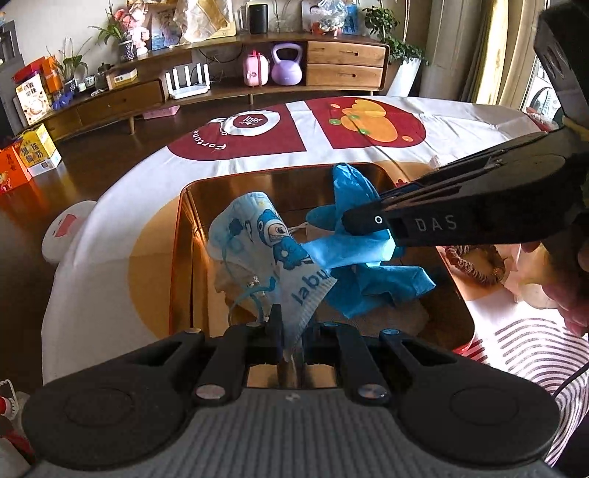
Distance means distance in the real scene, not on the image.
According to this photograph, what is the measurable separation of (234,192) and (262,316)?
0.457 ft

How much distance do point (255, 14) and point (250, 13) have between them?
28 millimetres

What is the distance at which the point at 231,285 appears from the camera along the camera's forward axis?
15.4 cm

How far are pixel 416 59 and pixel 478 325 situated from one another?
187.7 centimetres

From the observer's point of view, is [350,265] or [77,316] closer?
[350,265]

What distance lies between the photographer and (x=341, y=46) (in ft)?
4.175

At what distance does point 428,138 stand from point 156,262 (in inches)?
18.12

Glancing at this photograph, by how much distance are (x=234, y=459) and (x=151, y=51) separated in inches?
75.56

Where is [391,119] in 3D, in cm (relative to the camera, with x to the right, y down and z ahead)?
(18.7, -23.5, 45.4)

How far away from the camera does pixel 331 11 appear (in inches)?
46.11

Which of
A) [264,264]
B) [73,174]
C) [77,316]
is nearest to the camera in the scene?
[264,264]

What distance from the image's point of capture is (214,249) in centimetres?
16.7

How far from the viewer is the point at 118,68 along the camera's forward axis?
110.2 centimetres

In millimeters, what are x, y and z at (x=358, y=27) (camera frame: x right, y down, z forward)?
(451, -1469, 1387)

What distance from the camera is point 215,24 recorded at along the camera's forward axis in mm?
1208

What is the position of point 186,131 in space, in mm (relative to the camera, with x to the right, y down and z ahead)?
(-599, -653, 1401)

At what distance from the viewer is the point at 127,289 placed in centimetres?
22.2

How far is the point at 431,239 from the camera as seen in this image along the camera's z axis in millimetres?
99

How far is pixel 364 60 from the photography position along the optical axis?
135.0 centimetres

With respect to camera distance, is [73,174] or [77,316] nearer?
[77,316]

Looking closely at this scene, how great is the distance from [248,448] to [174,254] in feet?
0.500

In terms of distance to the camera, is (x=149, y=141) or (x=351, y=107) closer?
(x=351, y=107)

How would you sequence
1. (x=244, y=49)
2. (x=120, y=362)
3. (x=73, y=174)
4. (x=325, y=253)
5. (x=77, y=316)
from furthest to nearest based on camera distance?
(x=244, y=49)
(x=73, y=174)
(x=77, y=316)
(x=325, y=253)
(x=120, y=362)
